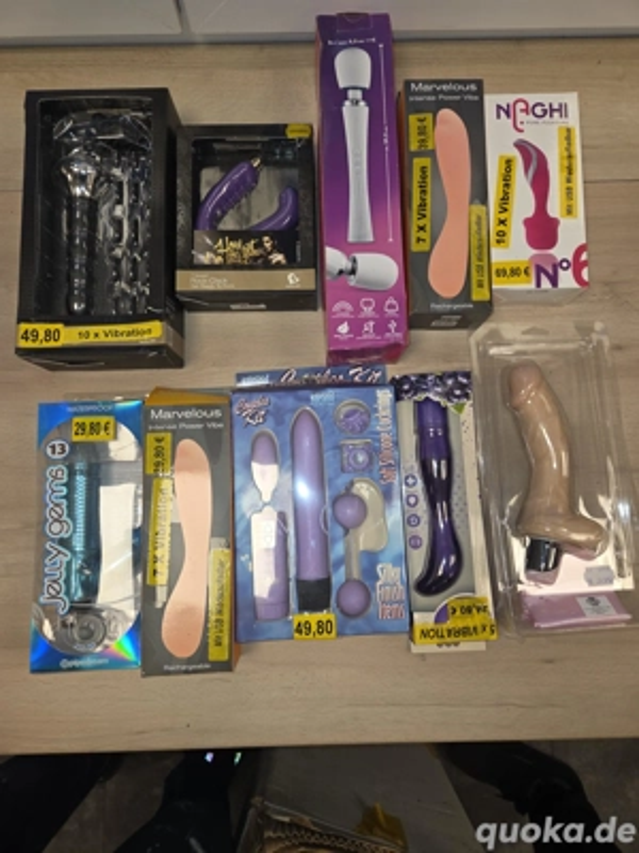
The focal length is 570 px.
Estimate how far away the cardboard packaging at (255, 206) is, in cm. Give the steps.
Opposite edges: (246, 124), (246, 311)
Physical size ≈ 20.6 cm
Apparent size = 311 − 124 = 187 px
Distance = focal length × physical size / apparent size = 570 × 20.6 / 187 = 62.8 cm
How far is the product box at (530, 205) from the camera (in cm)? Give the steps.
Opposite edges: (530, 93), (539, 291)
Physical size ≈ 22.0 cm
Apparent size = √((539 − 530)² + (291 − 93)²) = 198 px
Distance = focal length × physical size / apparent size = 570 × 22.0 / 198 = 63.3 cm
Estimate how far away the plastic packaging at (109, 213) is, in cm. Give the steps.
Opposite edges: (100, 90), (99, 369)
Physical size ≈ 30.0 cm
Apparent size = √((100 − 99)² + (369 − 90)²) = 279 px
Distance = focal length × physical size / apparent size = 570 × 30.0 / 279 = 61.3 cm
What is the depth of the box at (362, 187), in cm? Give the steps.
Opposite edges: (350, 12), (369, 360)
Physical size ≈ 38.0 cm
Apparent size = √((369 − 350)² + (360 − 12)²) = 349 px
Distance = focal length × physical size / apparent size = 570 × 38.0 / 349 = 62.1 cm
